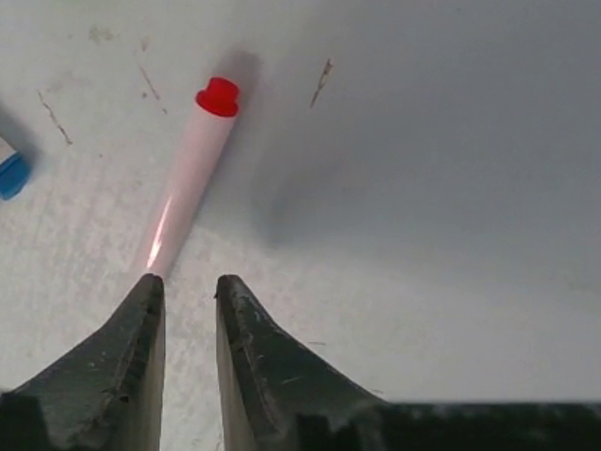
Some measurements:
**Question:** What is the distance between point column 72, row 58 and the slim white red-ended pen at pixel column 193, row 173, measured point to point, in metres? Round it.
**Answer:** 0.04 m

**Question:** how far is it point column 126, row 54 to point column 474, row 67
Give it in metres. Round it.
**Answer:** 0.07 m

**Question:** Which object, the slim white red-ended pen at pixel column 193, row 173 or point column 214, row 348, has more distance to the camera?
**Answer:** point column 214, row 348

**Question:** Find the depth of point column 474, row 67. Give it in metres. Round it.
**Answer:** 0.13 m

**Question:** What's the depth to point column 126, row 54, in metres? Round it.
**Answer:** 0.14 m

**Question:** quick q: point column 72, row 58 under 0.1 m from the cam? Return a boolean.
**Answer:** false

**Question:** Could you estimate how far point column 442, row 168 is from the camera, in metres? Round it.
**Answer:** 0.14 m

